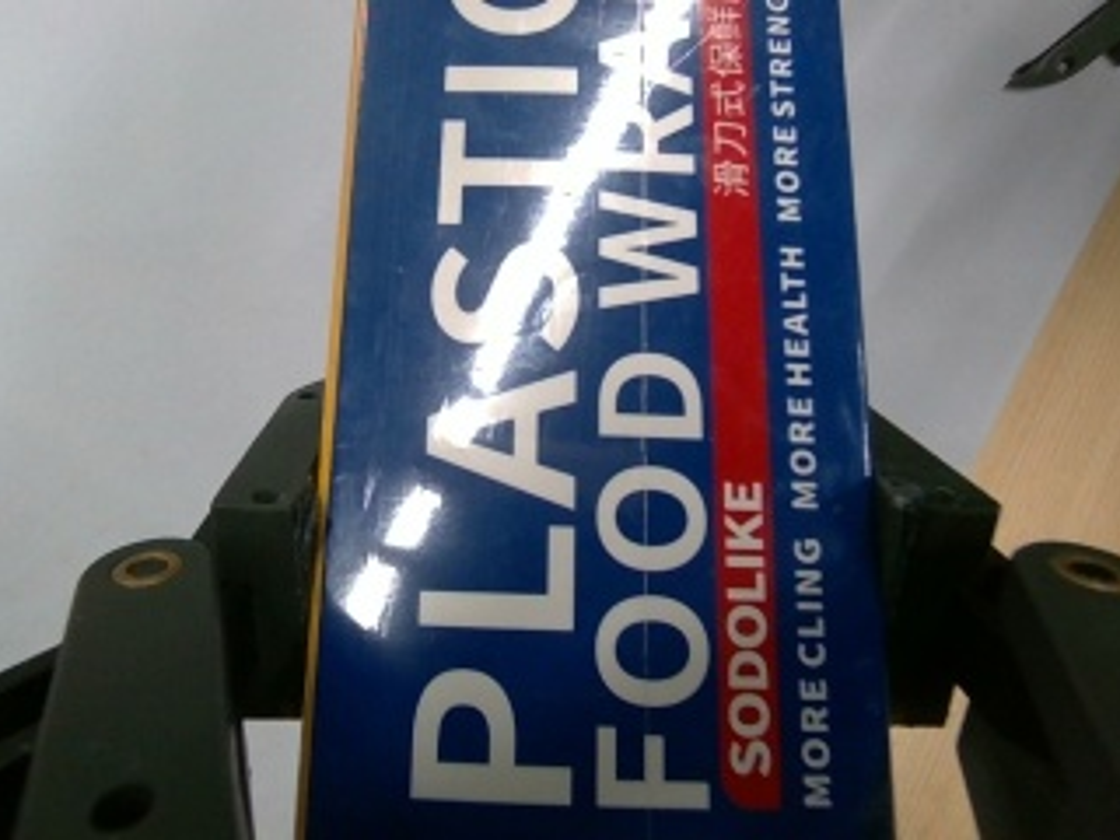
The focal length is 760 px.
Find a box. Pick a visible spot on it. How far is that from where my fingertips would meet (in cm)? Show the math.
Where the fingertips would meet: at (554, 434), depth ≈ 11.2 cm
Box: at (596, 670), depth ≈ 7.3 cm
Forward = object depth − fingertip depth = 7.3 − 11.2 = -3.9 cm
Right of the fingertips ≈ 0.1 cm
Down from the fingertips ≈ 2.2 cm
Total distance = √(forward² + right² + down²) = √((-3.9)² + 0.1² + 2.2²) = 4.5 cm
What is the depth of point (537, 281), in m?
0.084
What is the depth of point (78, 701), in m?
0.055
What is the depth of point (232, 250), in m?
0.242
